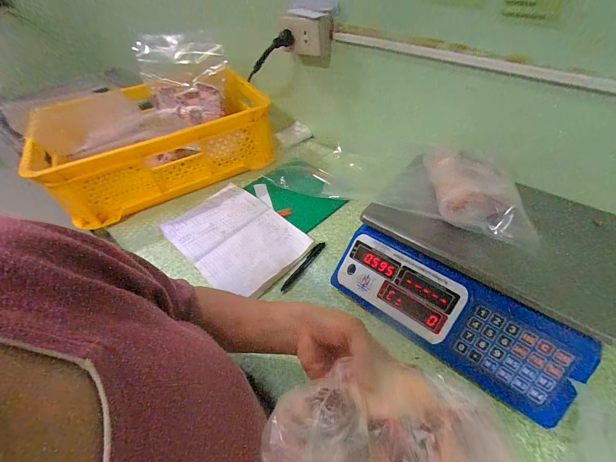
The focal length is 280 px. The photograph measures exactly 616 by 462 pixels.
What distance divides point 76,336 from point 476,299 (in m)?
0.420

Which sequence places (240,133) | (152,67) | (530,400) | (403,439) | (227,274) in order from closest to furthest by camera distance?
(403,439), (530,400), (227,274), (240,133), (152,67)

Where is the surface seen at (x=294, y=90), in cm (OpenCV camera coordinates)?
(-3.8, -40.4, 79.3)

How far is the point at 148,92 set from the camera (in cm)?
78.5

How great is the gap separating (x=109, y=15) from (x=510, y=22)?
2.994 ft

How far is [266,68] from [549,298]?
0.758 metres

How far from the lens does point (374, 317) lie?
0.442 meters

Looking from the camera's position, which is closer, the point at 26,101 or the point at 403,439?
the point at 403,439

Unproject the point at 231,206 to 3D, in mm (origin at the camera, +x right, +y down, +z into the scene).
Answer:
(-172, -54, 623)

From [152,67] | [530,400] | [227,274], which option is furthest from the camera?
[152,67]

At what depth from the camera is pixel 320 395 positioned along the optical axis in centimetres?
20.0

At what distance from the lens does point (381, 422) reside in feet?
0.634

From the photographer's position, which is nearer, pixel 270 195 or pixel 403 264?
pixel 403 264

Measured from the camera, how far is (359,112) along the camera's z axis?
851mm

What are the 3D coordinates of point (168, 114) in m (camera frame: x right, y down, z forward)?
(-0.394, -0.330, 0.784)

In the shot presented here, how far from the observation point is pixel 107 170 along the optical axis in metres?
0.582

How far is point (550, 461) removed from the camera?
0.327 m

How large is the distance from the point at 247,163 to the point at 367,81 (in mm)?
381

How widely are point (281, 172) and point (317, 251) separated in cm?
27.4

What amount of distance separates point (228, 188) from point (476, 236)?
51.7cm

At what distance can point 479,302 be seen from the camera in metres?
0.372

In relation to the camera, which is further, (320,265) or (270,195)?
(270,195)

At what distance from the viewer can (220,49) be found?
2.381 ft
